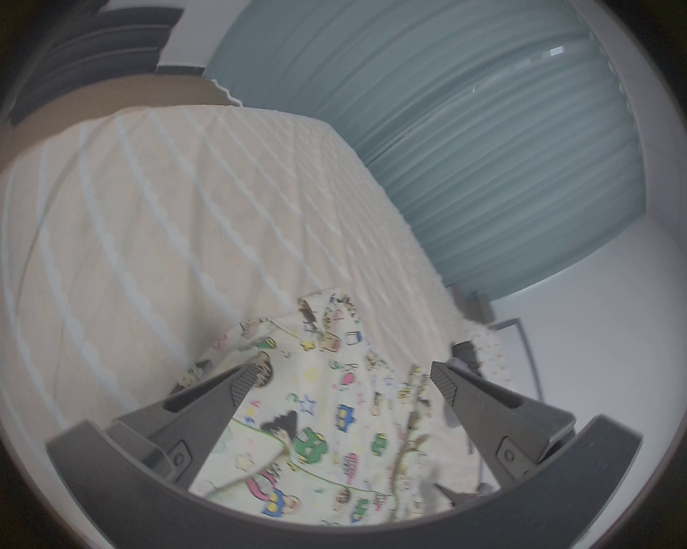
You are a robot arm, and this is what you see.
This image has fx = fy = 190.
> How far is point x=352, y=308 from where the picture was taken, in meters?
0.330 meters
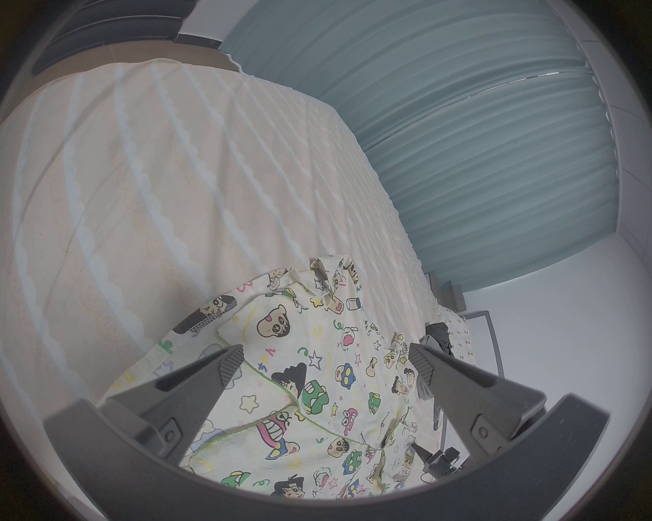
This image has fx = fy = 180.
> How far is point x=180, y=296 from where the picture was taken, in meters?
0.134 meters
